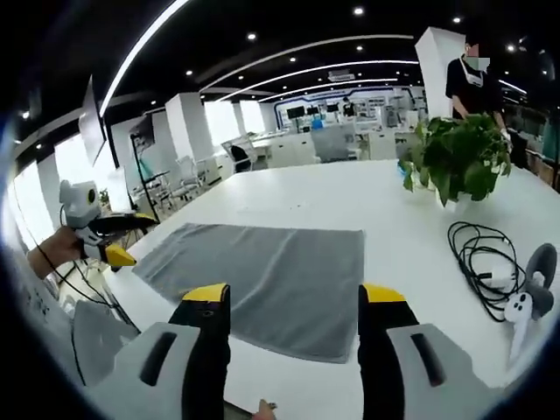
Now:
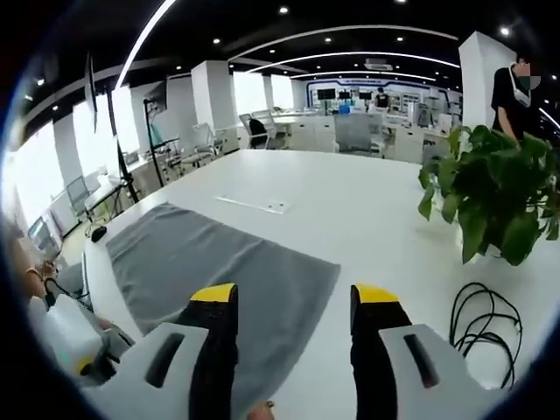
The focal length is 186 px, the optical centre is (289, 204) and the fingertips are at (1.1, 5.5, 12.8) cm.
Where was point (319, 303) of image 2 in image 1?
[359, 260]
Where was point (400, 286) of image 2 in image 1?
[405, 240]
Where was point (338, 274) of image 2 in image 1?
[363, 237]
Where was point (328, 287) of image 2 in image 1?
[360, 247]
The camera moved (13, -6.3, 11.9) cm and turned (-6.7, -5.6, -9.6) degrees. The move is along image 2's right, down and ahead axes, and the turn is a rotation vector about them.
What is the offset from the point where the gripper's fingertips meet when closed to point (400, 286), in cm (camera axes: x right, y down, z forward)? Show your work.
Same point in image 1: (405, 240)
Lens distortion: too large to triangulate
Depth by eye ≈ 26.0 cm
Right of the camera ≈ 19.3 cm
Down from the camera ≈ 14.5 cm
Offset = (right, down, depth) − fingertips = (19.3, 14.5, 26.0) − (1.1, 5.5, 12.8) = (18.2, 9.0, 13.2) cm
Is that point where the fingertips would close? no
